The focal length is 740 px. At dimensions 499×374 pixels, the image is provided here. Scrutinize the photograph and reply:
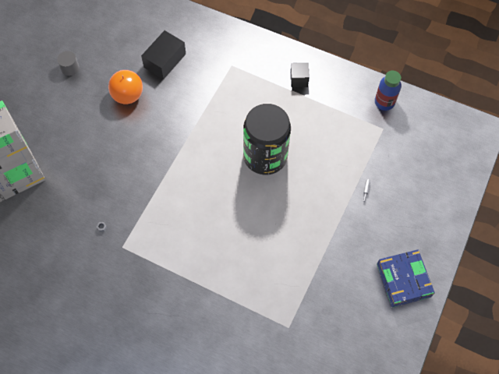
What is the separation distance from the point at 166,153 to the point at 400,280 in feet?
1.659

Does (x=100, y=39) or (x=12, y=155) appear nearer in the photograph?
(x=12, y=155)

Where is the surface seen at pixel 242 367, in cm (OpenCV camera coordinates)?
(-1.1, 31.1, 126.7)

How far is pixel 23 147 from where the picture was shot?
1283 millimetres

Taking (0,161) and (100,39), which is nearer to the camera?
(0,161)

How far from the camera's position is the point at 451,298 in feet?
7.213

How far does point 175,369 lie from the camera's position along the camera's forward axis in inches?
49.79

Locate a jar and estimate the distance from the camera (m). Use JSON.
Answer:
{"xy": [266, 139], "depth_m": 1.301}

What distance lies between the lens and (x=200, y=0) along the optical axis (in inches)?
104.39

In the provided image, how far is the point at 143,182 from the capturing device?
1411mm

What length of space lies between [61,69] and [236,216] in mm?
480

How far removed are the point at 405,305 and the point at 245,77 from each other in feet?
1.832

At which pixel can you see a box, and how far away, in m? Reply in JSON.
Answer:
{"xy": [405, 278], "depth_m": 1.306}

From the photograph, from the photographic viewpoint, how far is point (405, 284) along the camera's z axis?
1301 mm

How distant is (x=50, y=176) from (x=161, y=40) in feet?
1.168

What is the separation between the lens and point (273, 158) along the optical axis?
53.30 inches

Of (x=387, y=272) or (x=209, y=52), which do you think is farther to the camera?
(x=209, y=52)

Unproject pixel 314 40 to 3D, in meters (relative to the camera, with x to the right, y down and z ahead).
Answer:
(0.229, -0.514, 2.582)

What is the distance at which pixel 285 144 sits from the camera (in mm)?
1334
